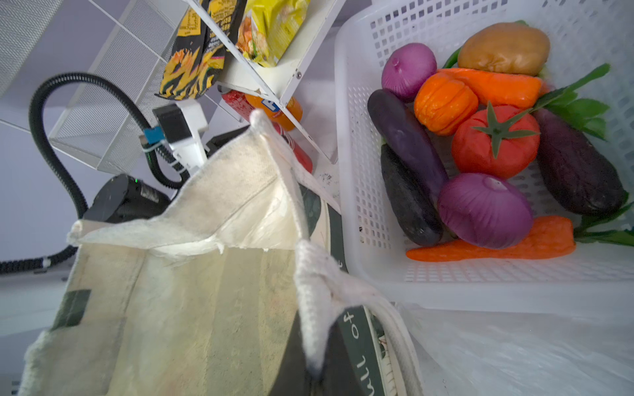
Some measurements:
Measured from the camera, the spot at column 125, row 366 is 6.5 inches away.
As the crow flies, the spot at column 527, row 165 to the spot at column 543, row 304 is 5.2 inches.
From the look of it, the spot at column 543, row 304 is 5.8 inches from the camera.
In the comparison between the spot at column 288, row 27 and the spot at column 129, row 287, the closer to the camera is the spot at column 129, row 287.
